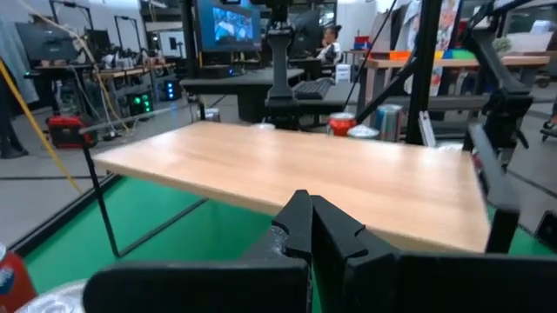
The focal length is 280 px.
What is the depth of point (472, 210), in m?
0.209
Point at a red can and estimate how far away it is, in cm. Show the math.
Location: (341, 120)
Edge pixels: (328, 124), (355, 124)
Size in the image = 355 - 328 = 27 px
True size ≈ 5.8 cm
Depth = focal length × true size / size in the image = 280 × 5.8 / 27 = 60.1 cm
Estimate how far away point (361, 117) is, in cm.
77.9
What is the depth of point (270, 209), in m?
0.235
